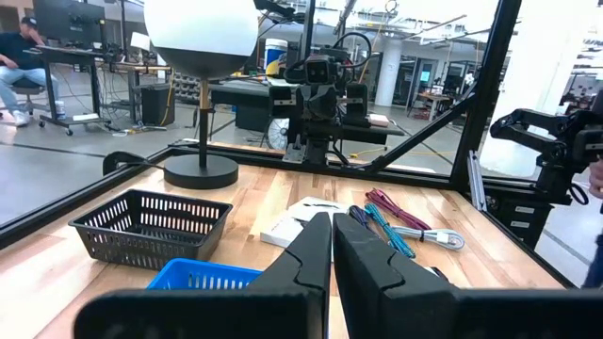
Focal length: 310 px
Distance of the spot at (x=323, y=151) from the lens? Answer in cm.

The distance from the camera to the spot at (x=323, y=151) is 91.6 centimetres.

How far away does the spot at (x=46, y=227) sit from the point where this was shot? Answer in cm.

The spot at (x=46, y=227) has a depth from the camera of 48.5 centimetres.

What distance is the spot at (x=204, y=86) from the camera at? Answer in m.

The range from the camera to the spot at (x=204, y=86) is 0.671 metres.

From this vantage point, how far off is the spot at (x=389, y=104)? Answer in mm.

From where the picture was taken, the spot at (x=389, y=104) is about 4559 millimetres away.

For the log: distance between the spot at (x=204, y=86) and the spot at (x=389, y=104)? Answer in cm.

The 3D distance between the spot at (x=204, y=86) and the spot at (x=389, y=104) comes to 424.7 centimetres.

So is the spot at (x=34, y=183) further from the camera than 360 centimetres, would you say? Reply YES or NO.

NO.

